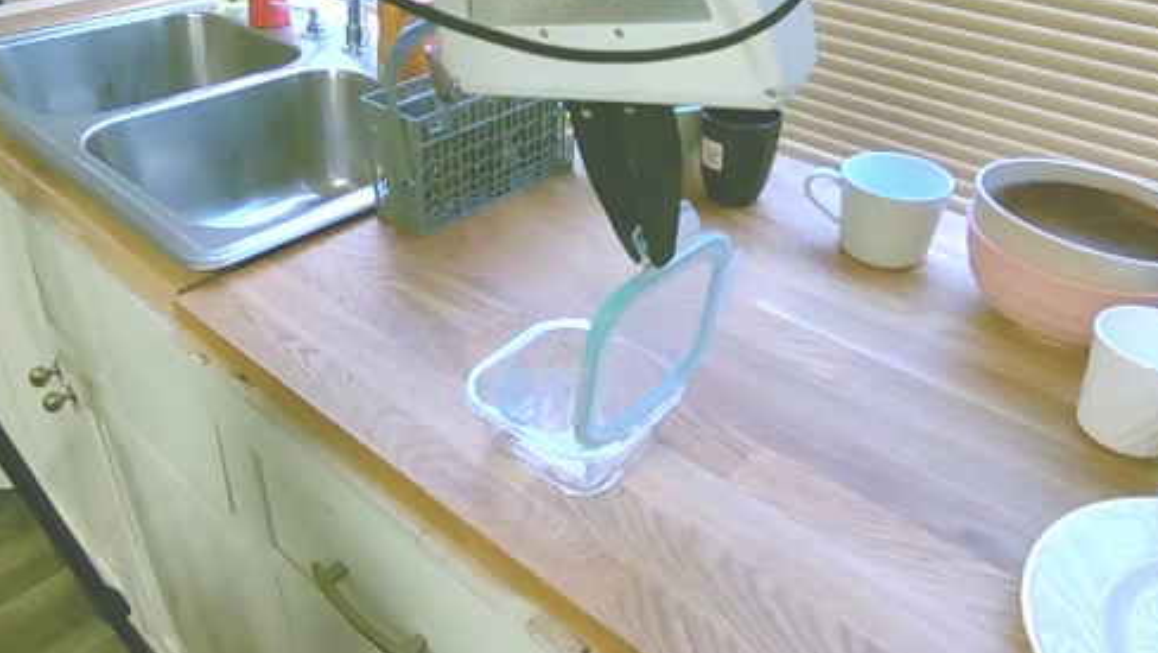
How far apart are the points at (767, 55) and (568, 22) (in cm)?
10.3
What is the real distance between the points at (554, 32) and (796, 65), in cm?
11.9
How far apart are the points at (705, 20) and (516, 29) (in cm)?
10.9
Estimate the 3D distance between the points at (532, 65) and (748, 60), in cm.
12.2
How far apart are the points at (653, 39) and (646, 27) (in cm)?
0.6
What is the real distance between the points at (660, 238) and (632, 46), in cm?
11.0
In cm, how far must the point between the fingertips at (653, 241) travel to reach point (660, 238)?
1.8
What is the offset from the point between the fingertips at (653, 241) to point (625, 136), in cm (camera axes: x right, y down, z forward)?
-1.9, -5.2, -4.1
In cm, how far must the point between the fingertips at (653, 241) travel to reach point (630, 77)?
10.7
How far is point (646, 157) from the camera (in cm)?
46.3
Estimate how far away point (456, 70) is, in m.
0.51
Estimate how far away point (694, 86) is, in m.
0.41
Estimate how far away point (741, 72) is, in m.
0.39
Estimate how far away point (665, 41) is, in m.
0.41
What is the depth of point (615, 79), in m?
0.44
